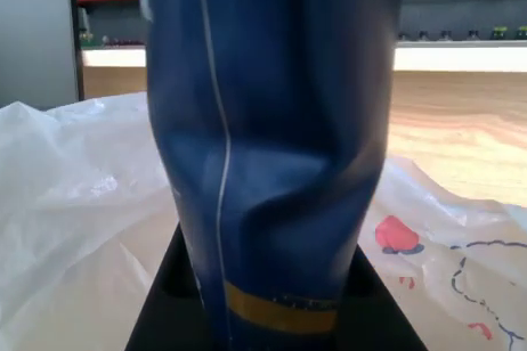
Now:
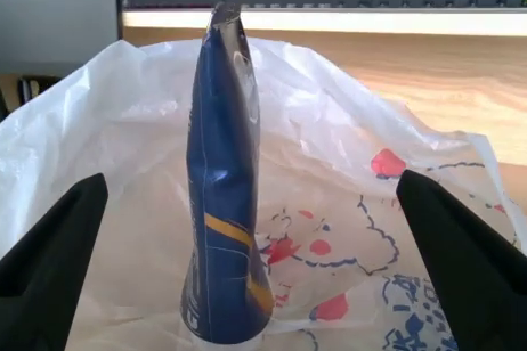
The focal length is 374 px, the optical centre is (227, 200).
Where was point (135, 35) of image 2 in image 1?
[95, 75]
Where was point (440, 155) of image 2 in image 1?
[470, 231]
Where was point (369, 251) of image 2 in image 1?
hidden
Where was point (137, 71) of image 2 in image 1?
[49, 142]
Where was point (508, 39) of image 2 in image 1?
[508, 73]
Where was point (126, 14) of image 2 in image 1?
[85, 52]
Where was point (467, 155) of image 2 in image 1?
[506, 232]
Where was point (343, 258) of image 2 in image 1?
out of view
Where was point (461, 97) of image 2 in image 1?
[460, 136]
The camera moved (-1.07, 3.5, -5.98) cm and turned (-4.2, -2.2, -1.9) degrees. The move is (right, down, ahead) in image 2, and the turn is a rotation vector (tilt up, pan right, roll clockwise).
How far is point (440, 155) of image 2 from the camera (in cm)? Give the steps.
In image 1: (470, 231)
Lens distortion: small
With the camera's turn undone = (470, 231) rotated by (4.2, 2.2, 1.9) degrees = (489, 212)
Shift in y = 212 - 155 = 57 px
Pixels from centre = 212 - 200 = 12 px
Depth = (focal length * move down - pixels from centre * move ahead) / shift = (374 * 3.5 - 12 * (-5.98)) / 57 = (1309 - (-71.76)) / 57 = 1380.76 / 57 = 24.2 cm
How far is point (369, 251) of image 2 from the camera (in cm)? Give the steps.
In image 1: hidden, so can't triangulate
Estimated depth: about 29.7 cm
